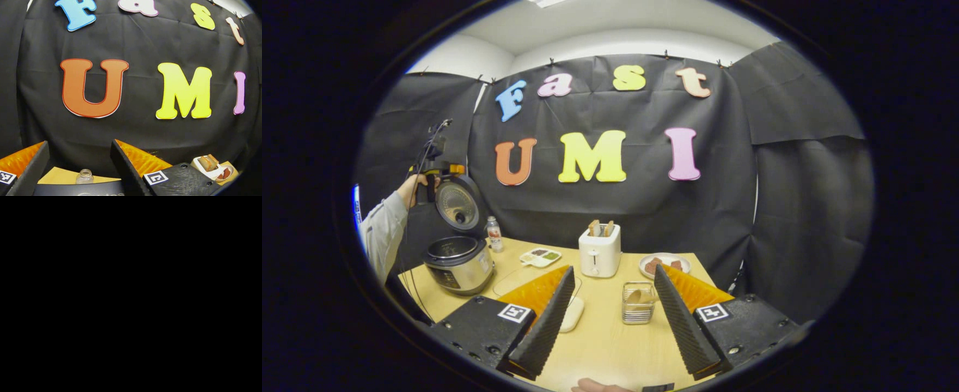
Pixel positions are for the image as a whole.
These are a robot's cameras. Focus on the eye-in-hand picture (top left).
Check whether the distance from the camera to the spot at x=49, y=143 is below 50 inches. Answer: Yes.
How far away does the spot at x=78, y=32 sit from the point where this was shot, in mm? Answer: 557 millimeters.
